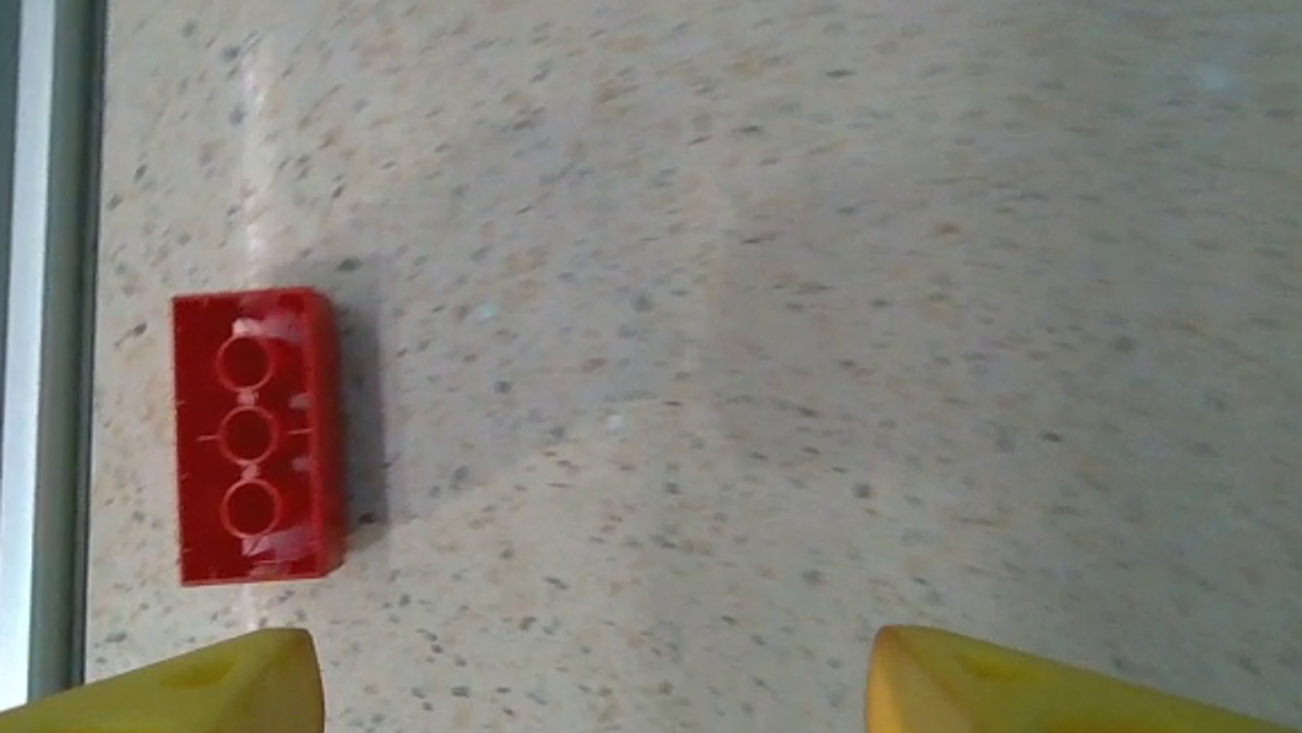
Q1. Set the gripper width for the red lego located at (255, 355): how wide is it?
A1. 0.035 m

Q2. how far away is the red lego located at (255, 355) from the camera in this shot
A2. 0.196 m

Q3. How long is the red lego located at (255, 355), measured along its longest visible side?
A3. 0.063 m

